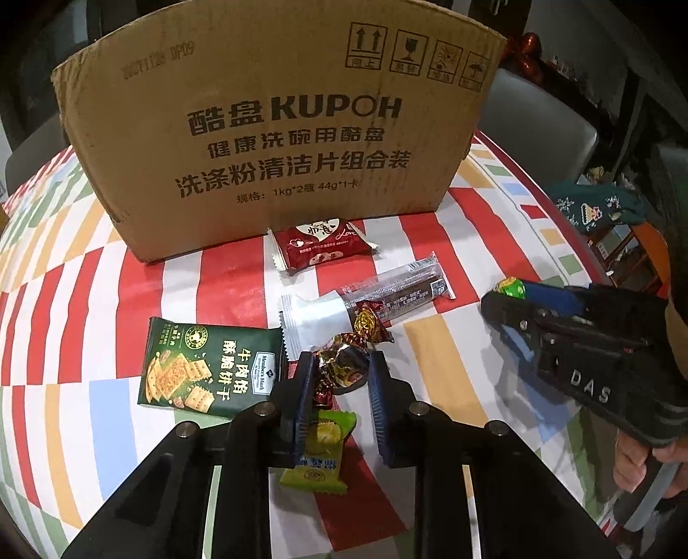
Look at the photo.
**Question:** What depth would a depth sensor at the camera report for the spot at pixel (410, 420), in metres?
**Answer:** approx. 0.07 m

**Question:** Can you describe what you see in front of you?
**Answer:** I see a table with a colourful striped and checked cloth, with several wrapped snacks and candies scattered near my black gripper. A large cardboard box with Chinese text stands behind them. On the right, a hand is holding another black gripper, and there are grey chairs in the background.

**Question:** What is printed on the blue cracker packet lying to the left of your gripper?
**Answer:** The cracker packet to the left is dark green, not blue, and it shows Chinese writing and a picture of crackers.

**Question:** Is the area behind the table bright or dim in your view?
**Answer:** Mostly dim.

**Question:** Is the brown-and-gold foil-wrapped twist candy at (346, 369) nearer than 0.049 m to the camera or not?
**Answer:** no

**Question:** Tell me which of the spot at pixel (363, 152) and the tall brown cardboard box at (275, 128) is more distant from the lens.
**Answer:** the spot at pixel (363, 152)

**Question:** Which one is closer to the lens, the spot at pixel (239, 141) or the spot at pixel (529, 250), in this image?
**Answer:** the spot at pixel (239, 141)

